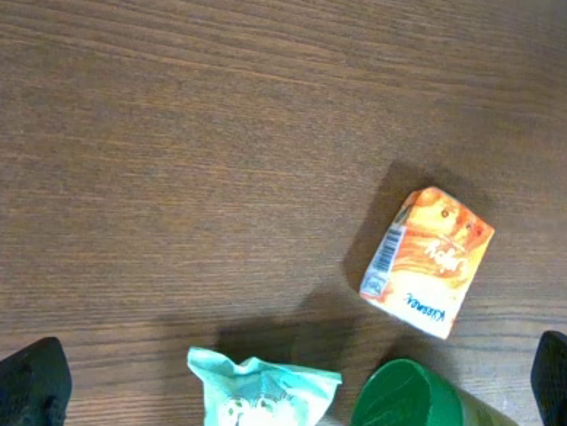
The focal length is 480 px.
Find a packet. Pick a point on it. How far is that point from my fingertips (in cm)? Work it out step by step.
Where the fingertips would meet: at (299, 362), depth ≈ 9.5 cm
Packet: at (435, 244), depth ≈ 27.4 cm
Forward = object depth - fingertip depth = 27.4 - 9.5 = 17.9 cm
Right of the fingertips ≈ 7.7 cm
Down from the fingertips ≈ -0.5 cm
Straight-line distance = sqrt(forward^2 + right^2 + down^2) = sqrt(17.9^2 + 7.7^2 + (-0.5)^2) = 19.5 cm
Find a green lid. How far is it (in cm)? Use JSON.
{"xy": [408, 419], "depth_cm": 24.0}
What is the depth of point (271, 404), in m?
0.232
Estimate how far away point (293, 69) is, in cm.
27.5
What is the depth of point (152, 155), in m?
0.250
